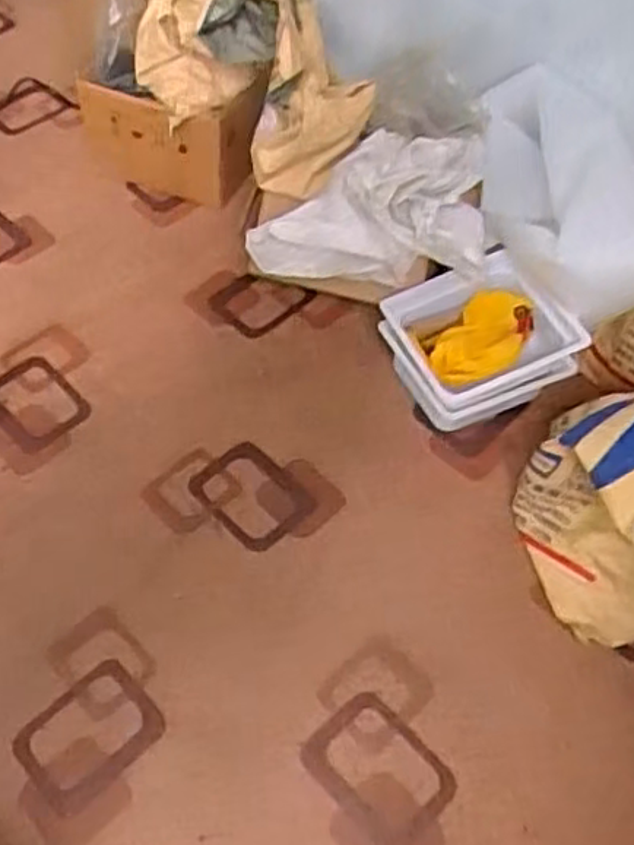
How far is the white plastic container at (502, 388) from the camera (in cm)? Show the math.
Endpoints: (408, 391), (573, 315)
Actual size ≈ 30.4 cm
Size in the image = √((573 − 408)² + (391 − 315)²) = 182 px
Focal length ≈ 860 px
Depth = focal length × actual size ÷ size in the image = 860 × 30.4 ÷ 182 = 143.6 cm
